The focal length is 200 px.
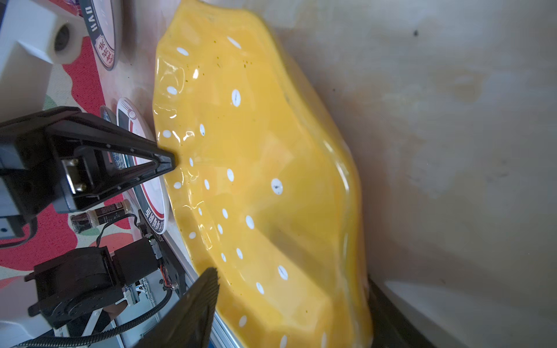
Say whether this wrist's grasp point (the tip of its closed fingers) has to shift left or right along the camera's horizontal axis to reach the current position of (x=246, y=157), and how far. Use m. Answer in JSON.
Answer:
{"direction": "left", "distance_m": 0.019}

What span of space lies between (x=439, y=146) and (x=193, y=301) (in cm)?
10.2

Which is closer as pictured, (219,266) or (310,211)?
(310,211)

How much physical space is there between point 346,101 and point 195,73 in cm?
9.7

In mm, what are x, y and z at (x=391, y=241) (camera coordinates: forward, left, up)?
(80, -45, -29)

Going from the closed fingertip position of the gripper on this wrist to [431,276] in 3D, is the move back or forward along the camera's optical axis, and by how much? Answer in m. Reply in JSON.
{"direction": "back", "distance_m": 0.021}

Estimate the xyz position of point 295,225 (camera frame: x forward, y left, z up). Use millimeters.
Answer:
(98, -7, -28)

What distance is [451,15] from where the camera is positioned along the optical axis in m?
0.05

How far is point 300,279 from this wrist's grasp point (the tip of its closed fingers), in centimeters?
1.4

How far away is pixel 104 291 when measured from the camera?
289 millimetres

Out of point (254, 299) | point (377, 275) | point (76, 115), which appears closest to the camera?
point (377, 275)

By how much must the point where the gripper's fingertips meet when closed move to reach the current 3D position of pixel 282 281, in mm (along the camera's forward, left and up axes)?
(19, -2, -12)

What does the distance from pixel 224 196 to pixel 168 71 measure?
3.56 inches

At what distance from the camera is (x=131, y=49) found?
23.7 centimetres

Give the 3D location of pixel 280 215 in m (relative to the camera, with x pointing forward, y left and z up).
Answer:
(0.104, 0.001, -0.025)

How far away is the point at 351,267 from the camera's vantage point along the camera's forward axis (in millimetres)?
69

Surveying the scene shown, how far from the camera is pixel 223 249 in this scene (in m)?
0.16

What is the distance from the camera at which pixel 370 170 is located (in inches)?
3.12

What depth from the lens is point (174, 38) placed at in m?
0.12

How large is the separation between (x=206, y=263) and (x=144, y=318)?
0.29 metres

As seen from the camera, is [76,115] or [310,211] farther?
[76,115]

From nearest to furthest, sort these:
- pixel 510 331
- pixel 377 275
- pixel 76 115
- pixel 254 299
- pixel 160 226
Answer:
1. pixel 510 331
2. pixel 377 275
3. pixel 254 299
4. pixel 76 115
5. pixel 160 226

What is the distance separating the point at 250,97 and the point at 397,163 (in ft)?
0.23

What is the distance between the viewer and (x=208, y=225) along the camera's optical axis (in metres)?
0.17

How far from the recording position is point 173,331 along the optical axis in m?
0.06

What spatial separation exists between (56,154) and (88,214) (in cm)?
42.8

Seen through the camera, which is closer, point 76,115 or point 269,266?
point 269,266
